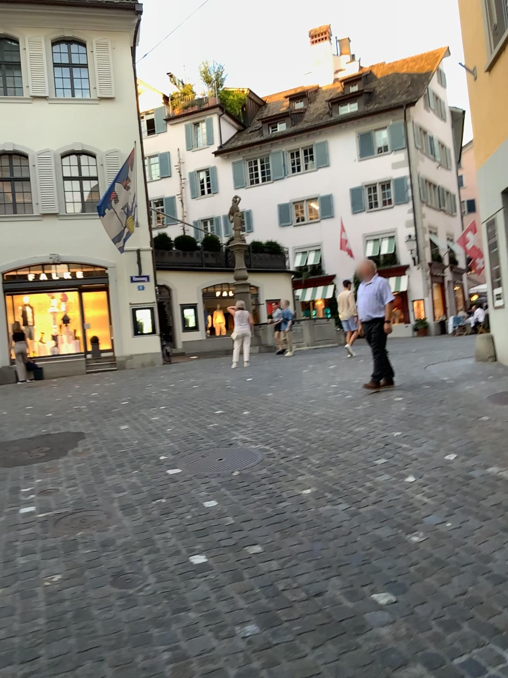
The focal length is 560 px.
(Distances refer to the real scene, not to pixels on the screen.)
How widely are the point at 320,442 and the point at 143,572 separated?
2.44 meters

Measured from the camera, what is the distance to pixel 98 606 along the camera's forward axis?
8.30 feet

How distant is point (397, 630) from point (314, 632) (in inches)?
13.0

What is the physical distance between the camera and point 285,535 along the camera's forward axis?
3.16m

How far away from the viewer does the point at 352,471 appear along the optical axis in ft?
13.6

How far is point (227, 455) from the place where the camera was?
15.7 ft

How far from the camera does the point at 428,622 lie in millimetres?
2312

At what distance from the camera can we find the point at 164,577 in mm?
2758

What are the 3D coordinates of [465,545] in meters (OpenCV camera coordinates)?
(1.10, 1.10, 2.92)

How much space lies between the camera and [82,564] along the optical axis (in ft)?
9.63

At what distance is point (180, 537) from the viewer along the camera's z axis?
10.5 feet

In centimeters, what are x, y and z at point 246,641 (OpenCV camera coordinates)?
(-3, 123, 225)

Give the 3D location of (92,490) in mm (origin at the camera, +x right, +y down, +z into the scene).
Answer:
(-1168, 1154, 4117)

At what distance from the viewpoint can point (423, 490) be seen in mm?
3688
